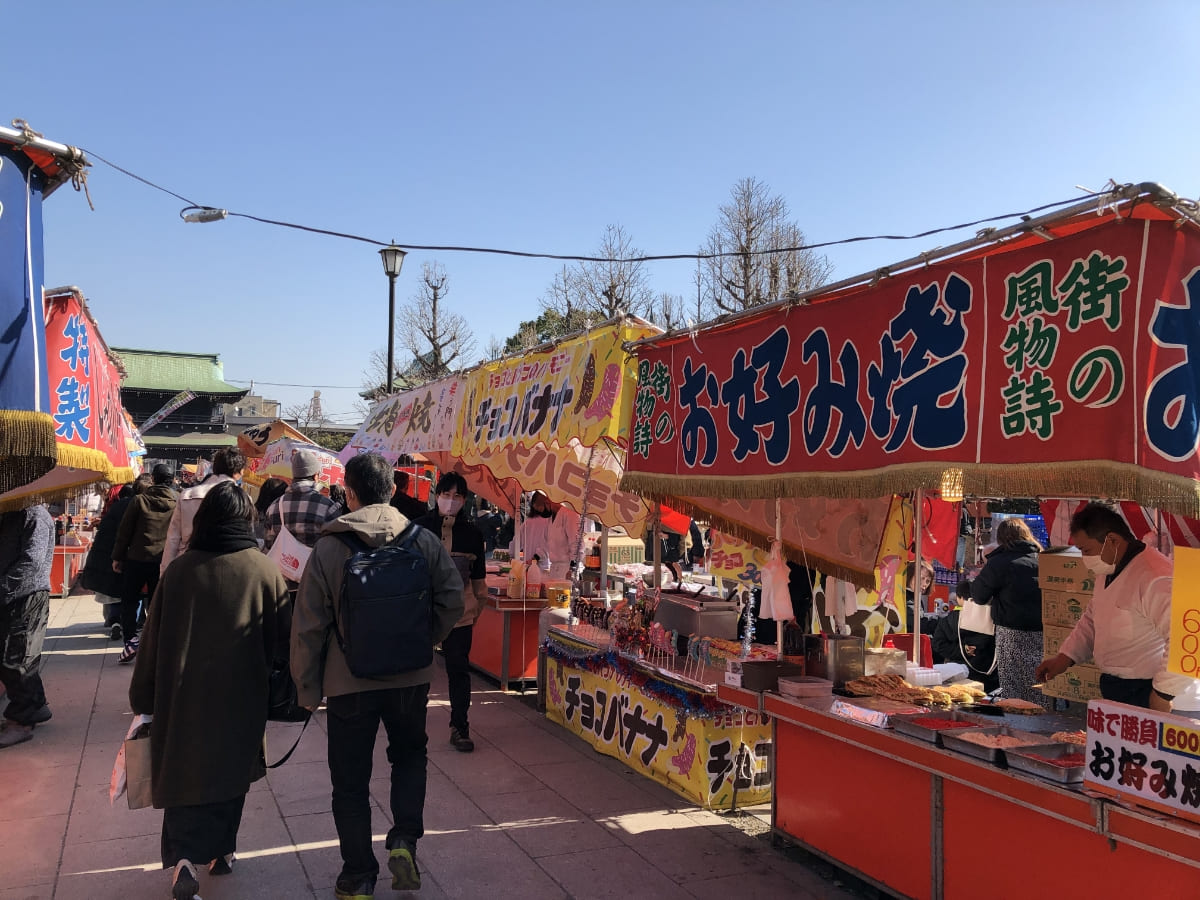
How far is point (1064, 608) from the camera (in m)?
6.715
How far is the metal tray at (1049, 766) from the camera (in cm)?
338.3
